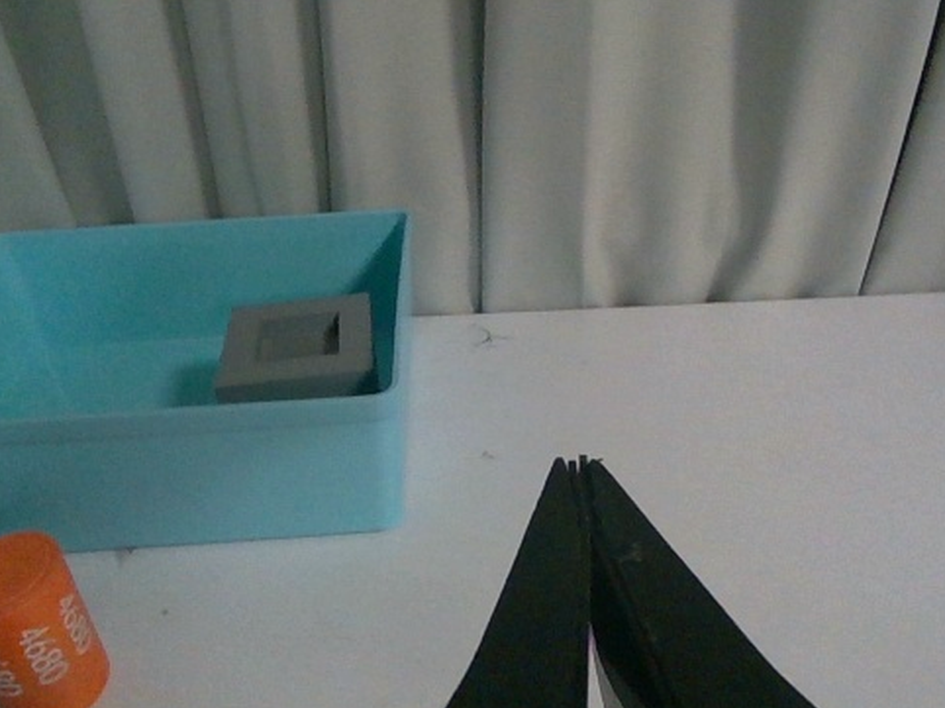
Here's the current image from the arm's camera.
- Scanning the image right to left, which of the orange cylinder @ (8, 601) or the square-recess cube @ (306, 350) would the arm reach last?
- the orange cylinder
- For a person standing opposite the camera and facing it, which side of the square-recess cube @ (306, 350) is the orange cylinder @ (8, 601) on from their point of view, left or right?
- right
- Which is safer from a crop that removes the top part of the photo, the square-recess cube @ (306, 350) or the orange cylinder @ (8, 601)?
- the orange cylinder
